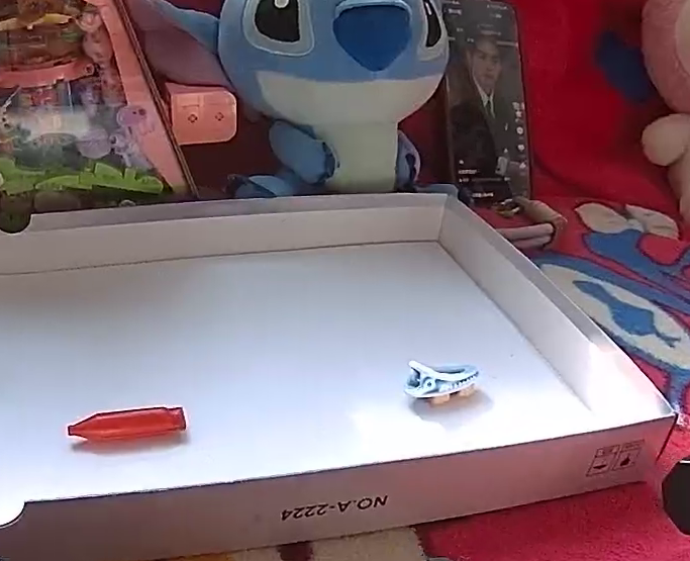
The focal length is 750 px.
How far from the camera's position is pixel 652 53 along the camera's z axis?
1.943 feet

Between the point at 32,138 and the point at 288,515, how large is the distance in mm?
271

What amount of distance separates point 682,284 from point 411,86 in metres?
0.23

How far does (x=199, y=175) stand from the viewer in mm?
452

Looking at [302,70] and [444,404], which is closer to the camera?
[444,404]

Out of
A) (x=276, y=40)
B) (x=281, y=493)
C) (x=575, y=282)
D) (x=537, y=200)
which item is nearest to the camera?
(x=281, y=493)

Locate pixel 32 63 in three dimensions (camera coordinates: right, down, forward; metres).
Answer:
(-0.166, -0.124, 0.379)

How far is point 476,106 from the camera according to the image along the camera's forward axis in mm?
560

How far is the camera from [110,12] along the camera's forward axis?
364 millimetres

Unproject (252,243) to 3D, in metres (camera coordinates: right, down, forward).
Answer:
(-0.053, -0.022, 0.434)

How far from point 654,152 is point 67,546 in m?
0.56

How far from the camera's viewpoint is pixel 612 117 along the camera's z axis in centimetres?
62.4

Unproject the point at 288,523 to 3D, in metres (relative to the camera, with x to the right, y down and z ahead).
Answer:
(-0.017, 0.079, 0.238)

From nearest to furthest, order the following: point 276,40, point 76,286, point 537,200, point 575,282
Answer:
point 76,286
point 276,40
point 575,282
point 537,200

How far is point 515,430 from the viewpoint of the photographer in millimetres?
320

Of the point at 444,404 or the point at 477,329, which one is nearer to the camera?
the point at 444,404

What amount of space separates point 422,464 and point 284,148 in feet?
0.86

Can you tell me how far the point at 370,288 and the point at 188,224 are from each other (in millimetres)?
107

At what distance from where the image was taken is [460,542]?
0.853 feet

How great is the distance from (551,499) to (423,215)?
22.6 cm

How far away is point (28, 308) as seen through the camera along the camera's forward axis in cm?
35.8

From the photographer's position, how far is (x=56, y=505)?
0.20 meters

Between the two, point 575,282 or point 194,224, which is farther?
point 575,282
